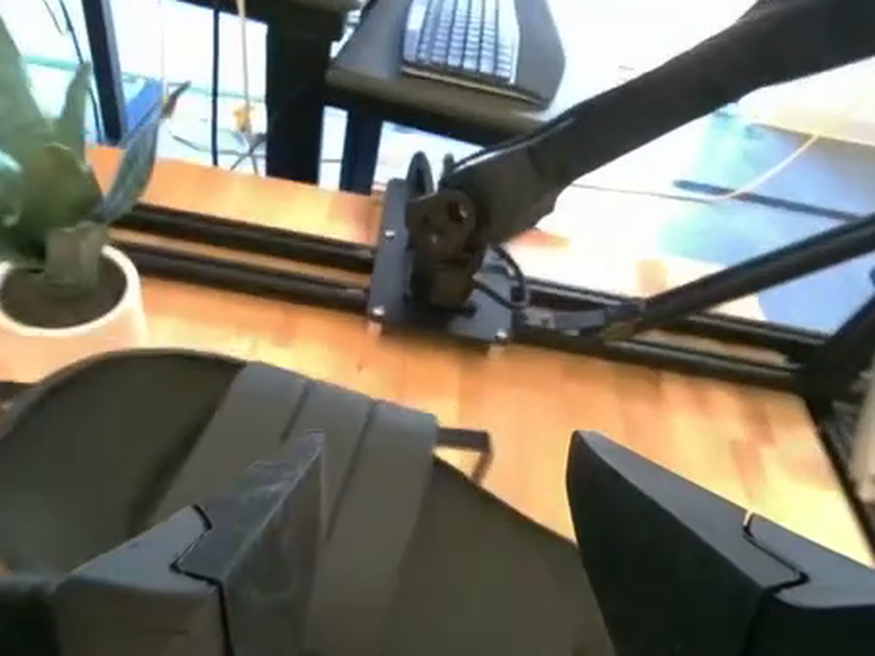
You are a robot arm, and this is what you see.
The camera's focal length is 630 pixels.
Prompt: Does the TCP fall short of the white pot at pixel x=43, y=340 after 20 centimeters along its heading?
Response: yep

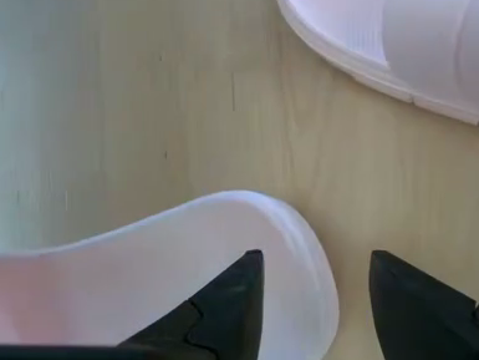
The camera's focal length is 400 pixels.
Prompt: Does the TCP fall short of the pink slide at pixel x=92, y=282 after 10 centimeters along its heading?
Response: nope

